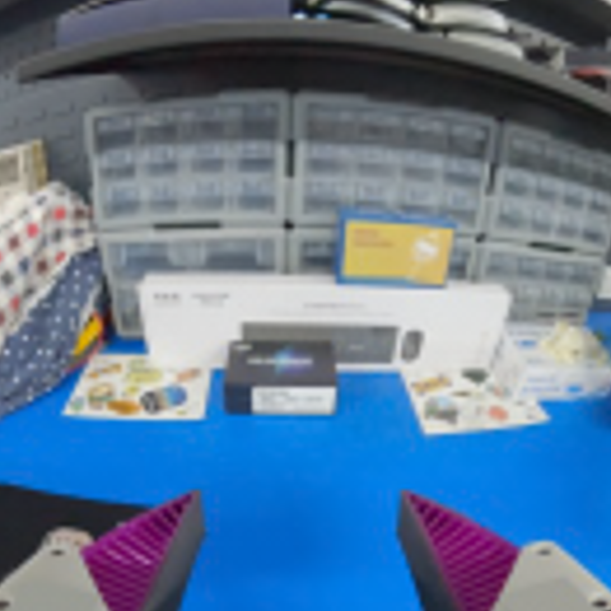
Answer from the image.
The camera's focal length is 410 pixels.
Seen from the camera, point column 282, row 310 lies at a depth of 56 centimeters.
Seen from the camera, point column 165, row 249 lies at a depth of 57 centimeters.
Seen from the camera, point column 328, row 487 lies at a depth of 42 centimeters.
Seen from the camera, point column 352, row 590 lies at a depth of 31 centimeters.
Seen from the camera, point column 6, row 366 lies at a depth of 46 centimeters.
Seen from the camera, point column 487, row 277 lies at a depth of 61 centimeters.
